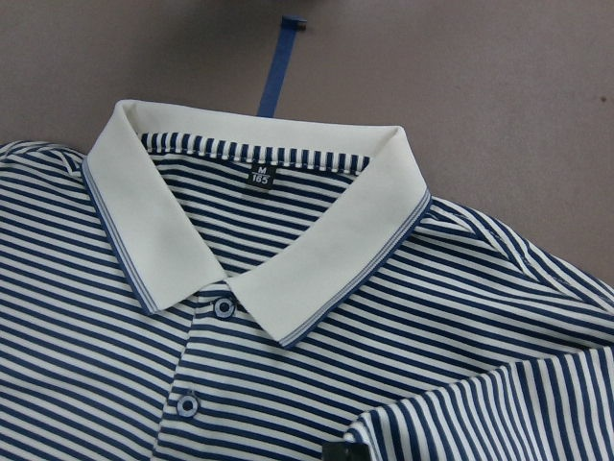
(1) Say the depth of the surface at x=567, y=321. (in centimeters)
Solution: 21.5 centimeters.
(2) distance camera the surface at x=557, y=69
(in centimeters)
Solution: 25.7 centimeters.
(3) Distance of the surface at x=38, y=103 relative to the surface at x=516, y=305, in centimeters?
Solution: 29.5 centimeters.
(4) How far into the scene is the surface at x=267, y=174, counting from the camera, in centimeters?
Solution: 24.6 centimeters.
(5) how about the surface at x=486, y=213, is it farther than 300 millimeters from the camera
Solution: No.
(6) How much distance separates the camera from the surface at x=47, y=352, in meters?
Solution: 0.228 meters.
